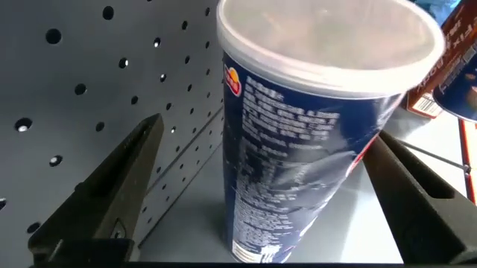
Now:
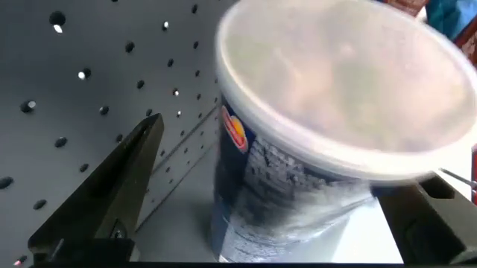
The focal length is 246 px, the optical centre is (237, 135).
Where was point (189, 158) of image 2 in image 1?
[199, 158]
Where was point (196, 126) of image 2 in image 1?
[205, 124]
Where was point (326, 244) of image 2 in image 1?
[336, 231]
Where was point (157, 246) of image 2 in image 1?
[174, 242]
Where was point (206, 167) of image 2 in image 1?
[215, 166]
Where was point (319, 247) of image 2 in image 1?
[330, 235]
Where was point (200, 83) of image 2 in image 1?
[210, 81]
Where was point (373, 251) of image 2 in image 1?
[381, 235]
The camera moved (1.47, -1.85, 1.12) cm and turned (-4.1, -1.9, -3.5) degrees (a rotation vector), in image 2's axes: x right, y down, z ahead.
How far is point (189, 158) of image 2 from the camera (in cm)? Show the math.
Same point in image 1: (199, 158)
Lens distortion: small
Without the rotation = (199, 158) rotated by (4.1, 1.9, 3.5) degrees = (207, 138)
Shift in y = 138 - 158 = -20 px
Pixels from centre = 138 - 135 = 3 px
Depth = (focal length * move down - pixels from centre * move ahead) / shift = (246 * (-1.85) - 3 * 1.12) / (-20) = (-455.1 - 3.36) / (-20) = -458.46 / (-20) = 22.9 cm
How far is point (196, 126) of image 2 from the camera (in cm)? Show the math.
Same point in image 1: (205, 124)
Lens distortion: small
Without the rotation = (205, 124) rotated by (4.1, 1.9, 3.5) degrees = (214, 105)
Shift in y = 105 - 126 = -21 px
Pixels from centre = 105 - 135 = -30 px
Depth = (focal length * move down - pixels from centre * move ahead) / shift = (246 * (-1.85) - (-30) * 1.12) / (-21) = (-455.1 - (-33.6)) / (-21) = -421.5 / (-21) = 20.1 cm
